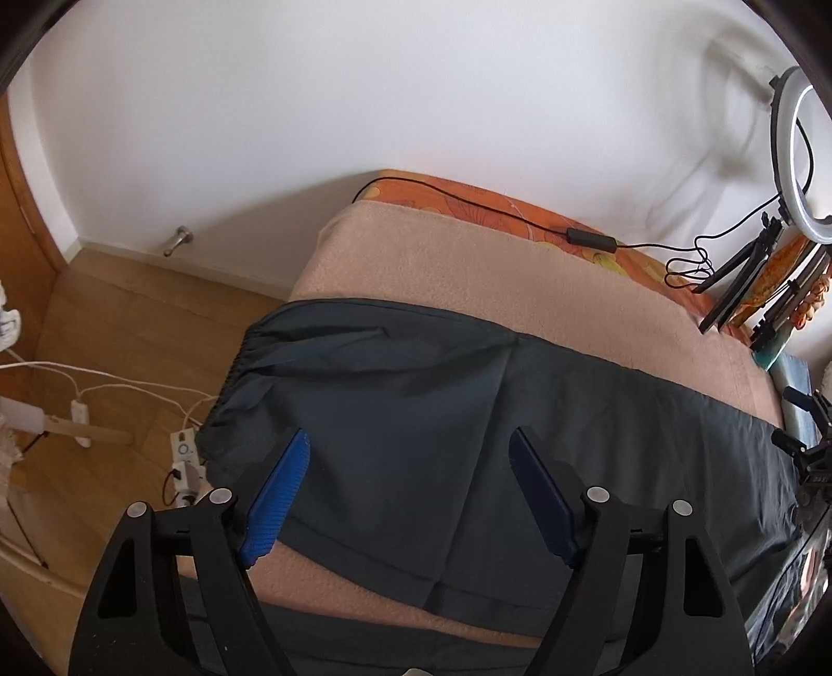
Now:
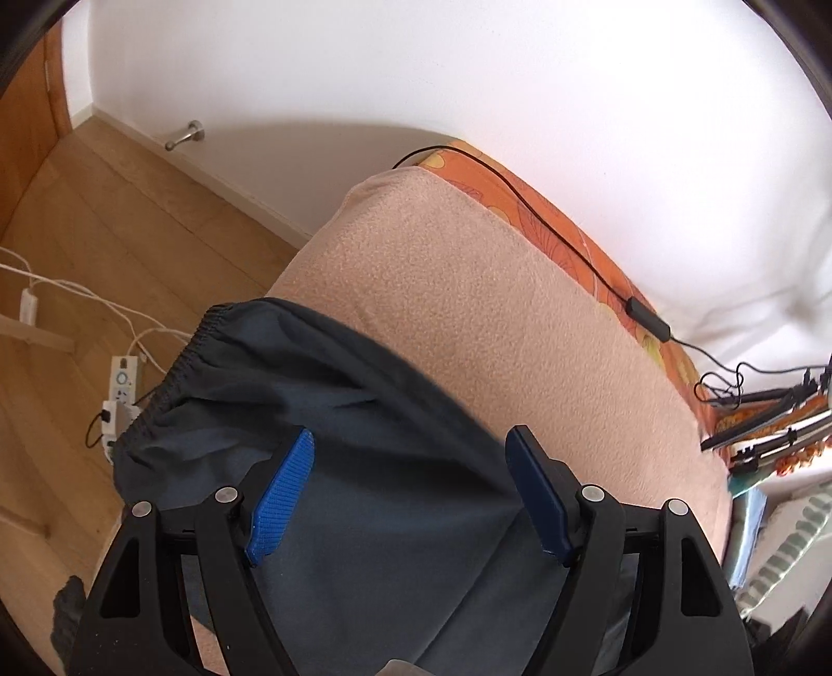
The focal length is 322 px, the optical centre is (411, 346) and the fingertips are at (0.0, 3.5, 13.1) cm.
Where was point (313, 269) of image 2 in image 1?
[307, 282]
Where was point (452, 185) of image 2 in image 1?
[388, 204]
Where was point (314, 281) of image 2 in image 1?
[310, 290]
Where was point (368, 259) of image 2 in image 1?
[341, 267]
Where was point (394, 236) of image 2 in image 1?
[354, 248]
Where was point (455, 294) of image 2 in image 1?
[406, 269]
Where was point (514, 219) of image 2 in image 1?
[444, 209]
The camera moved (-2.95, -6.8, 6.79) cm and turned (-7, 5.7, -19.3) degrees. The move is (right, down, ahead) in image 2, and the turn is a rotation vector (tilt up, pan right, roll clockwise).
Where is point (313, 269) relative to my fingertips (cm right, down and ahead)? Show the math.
In image 1: (307, 282)
Lens distortion: small
Corrected for the turn = (307, 282) rotated by (7, -5.7, 19.3) degrees = (302, 198)
Parallax in y = 198 − 269 = -71 px
Pixels from centre = 198 − 346 = -148 px
Depth = (focal length × move down − pixels from centre × move ahead) / parallax = (322 × (-6.8) − (-148) × 6.79) / (-71) = (-2189.6 − (-1004.92)) / (-71) = -1184.68 / (-71) = 16.7 cm
Right of the camera ≈ -5.4 cm
Down from the camera ≈ -4.2 cm
Offset = (right, down, depth) − fingertips = (-5.4, -4.2, 16.7) − (0.0, 3.5, 13.1) = (-5.4, -7.7, 3.6) cm
Between the fingers? no
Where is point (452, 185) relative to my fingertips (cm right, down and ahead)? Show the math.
In image 1: (388, 204)
Lens distortion: small
Corrected for the turn = (388, 204) rotated by (7, -5.7, 19.3) degrees = (412, 149)
Parallax in x = 412 − 452 = -40 px
Pixels from centre = 412 − 411 = 1 px
Depth = (focal length × move right − pixels from centre × move ahead) / parallax = (322 × (-2.95) − 1 × 6.79) / (-40) = (-949.9 − 6.79) / (-40) = -956.69 / (-40) = 23.9 cm
Right of the camera ≈ 3.4 cm
Down from the camera ≈ -13.1 cm
Offset = (right, down, depth) − fingertips = (3.4, -13.1, 23.9) − (0.0, 3.5, 13.1) = (3.4, -16.6, 10.8) cm
Between the fingers? no
